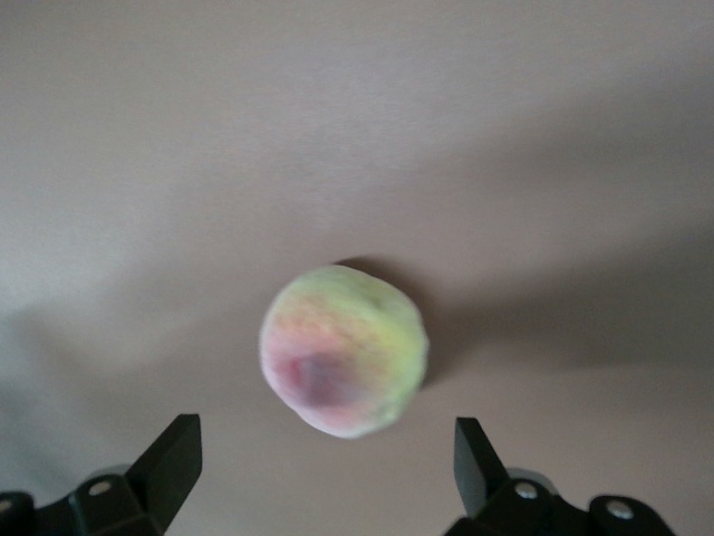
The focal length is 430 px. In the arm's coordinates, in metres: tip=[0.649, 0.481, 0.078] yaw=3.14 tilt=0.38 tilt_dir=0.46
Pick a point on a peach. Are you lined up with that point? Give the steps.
Peach: pixel (343, 337)
Going straight down, the gripper lands at: (346, 404)
Gap right in the image ≈ -0.003 m
Gap up in the image ≈ 0.027 m
Image right, in the arm's axes = (cos(yaw), sin(yaw)) = (cos(3.14), sin(3.14)) = (-1.000, 0.002)
Image up, in the arm's axes = (-sin(yaw), cos(yaw)) = (-0.002, -1.000)
Move = gap right × image right + gap up × image up = -0.003 × (-1.000, 0.002) + 0.027 × (-0.002, -1.000) = (0.003, -0.027) m
Target = tip + move = (0.649, 0.481) + (0.003, -0.027) = (0.652, 0.454) m
Distance to move = √(0.003² + (-0.027)²) = 0.027 m
Lined up (within 0.02 m)? 0.027 ≥ 0.02, so no
